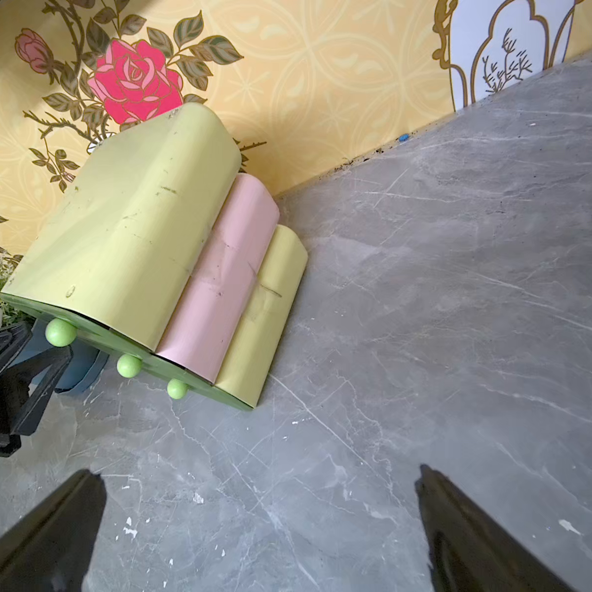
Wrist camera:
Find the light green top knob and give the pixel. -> (62, 331)
